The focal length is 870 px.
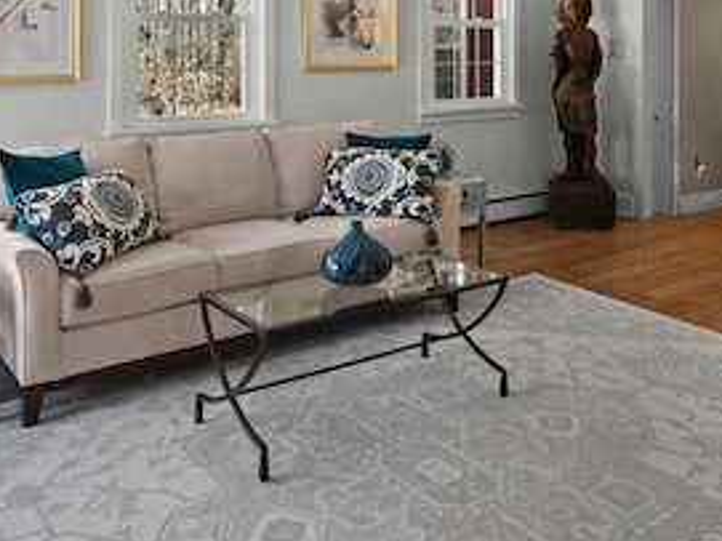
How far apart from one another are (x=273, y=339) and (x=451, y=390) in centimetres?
100

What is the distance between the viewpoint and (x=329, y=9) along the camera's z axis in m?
5.32

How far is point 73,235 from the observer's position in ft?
11.1

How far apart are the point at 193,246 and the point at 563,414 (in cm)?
170

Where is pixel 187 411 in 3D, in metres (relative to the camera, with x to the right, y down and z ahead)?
(-0.61, 0.50, 3.31)

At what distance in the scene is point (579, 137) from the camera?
6.14 m

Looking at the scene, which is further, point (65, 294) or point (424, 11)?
point (424, 11)

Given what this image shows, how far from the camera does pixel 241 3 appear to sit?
5101 millimetres

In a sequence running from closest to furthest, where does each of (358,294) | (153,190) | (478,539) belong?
(478,539), (358,294), (153,190)

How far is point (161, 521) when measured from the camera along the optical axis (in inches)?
101

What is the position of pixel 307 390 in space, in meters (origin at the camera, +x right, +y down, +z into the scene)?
(-0.19, 0.45, 3.45)

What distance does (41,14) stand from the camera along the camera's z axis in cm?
442

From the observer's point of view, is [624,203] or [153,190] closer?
[153,190]

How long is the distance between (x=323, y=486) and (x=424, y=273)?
988 millimetres

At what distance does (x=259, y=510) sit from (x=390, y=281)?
1015 millimetres

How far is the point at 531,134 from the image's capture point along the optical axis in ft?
21.4

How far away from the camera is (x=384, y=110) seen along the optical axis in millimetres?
5694

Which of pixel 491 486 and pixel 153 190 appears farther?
pixel 153 190

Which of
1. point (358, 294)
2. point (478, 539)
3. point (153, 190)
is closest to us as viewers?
point (478, 539)

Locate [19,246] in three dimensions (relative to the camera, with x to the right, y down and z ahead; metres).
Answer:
(-1.24, -0.10, 3.34)

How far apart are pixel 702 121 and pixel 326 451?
5.26m

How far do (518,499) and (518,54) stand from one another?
4460 millimetres

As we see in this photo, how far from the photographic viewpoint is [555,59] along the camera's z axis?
6.08 m
